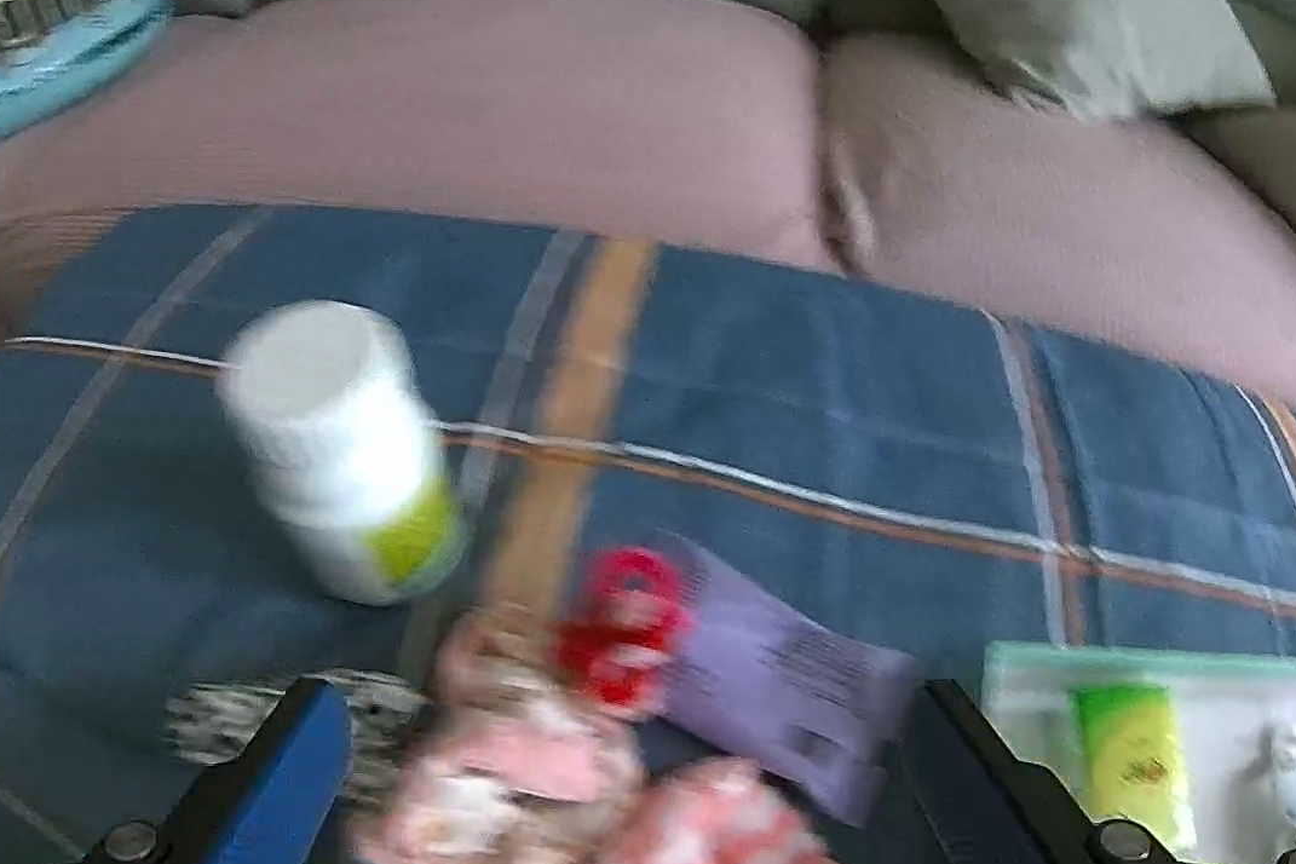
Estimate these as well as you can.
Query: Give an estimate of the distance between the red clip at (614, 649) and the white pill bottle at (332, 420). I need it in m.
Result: Best guess: 0.096 m.
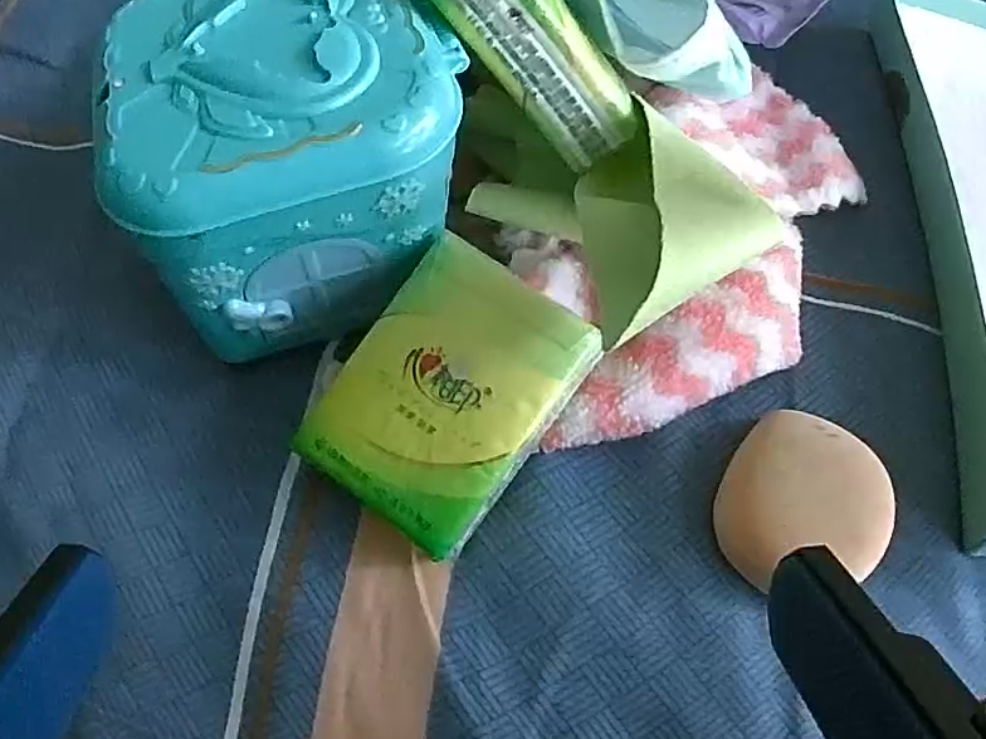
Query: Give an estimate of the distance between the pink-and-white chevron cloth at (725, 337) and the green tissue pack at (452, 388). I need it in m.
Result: Best guess: 0.072 m.
